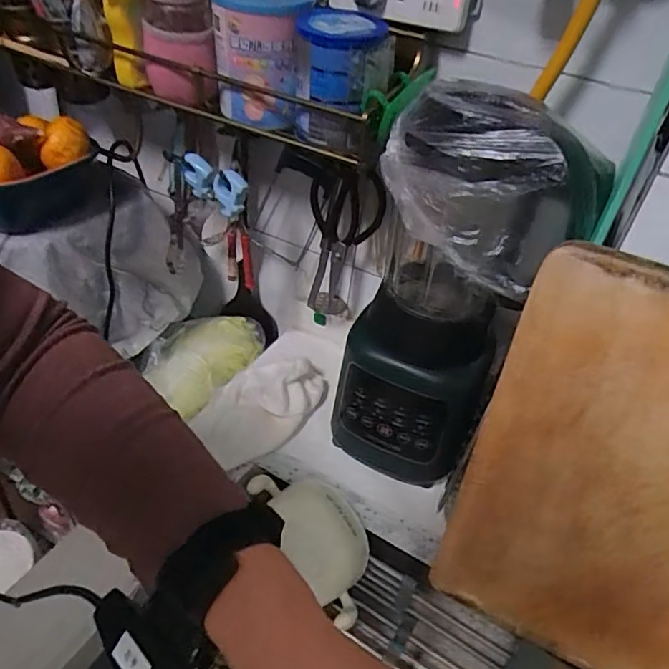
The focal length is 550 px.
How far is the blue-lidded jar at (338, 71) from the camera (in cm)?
54.6
